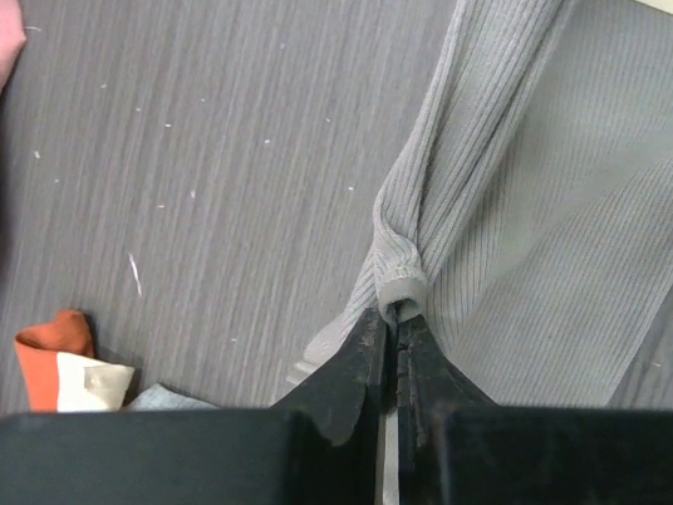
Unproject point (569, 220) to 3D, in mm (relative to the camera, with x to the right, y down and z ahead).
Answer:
(75, -10, 166)

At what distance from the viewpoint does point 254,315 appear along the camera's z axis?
0.866 feet

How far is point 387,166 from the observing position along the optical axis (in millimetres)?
222

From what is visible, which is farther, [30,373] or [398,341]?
[30,373]

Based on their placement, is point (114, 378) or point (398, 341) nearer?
point (398, 341)

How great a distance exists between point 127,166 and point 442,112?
236 millimetres

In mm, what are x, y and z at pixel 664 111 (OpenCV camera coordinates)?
(99, -43, 153)

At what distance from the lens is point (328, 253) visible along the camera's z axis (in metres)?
0.240

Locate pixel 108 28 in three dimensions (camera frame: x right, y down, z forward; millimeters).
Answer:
(-131, -130, 330)

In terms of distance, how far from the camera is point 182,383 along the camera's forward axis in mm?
291

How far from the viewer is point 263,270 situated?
0.856ft

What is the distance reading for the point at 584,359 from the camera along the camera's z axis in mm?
172

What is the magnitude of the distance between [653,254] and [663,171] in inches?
1.03

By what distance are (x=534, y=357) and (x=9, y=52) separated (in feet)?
1.252

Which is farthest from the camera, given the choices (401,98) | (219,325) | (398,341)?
(219,325)

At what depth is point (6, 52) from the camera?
37.8 centimetres

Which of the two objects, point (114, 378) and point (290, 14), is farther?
point (114, 378)

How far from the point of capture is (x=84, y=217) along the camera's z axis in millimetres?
342

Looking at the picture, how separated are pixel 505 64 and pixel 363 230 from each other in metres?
0.116

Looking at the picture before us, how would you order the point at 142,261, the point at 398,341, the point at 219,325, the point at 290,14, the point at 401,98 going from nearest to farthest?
the point at 398,341, the point at 401,98, the point at 290,14, the point at 219,325, the point at 142,261

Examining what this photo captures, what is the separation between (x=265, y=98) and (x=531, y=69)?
163mm

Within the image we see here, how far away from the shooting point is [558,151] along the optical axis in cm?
16.0

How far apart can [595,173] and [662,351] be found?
62mm
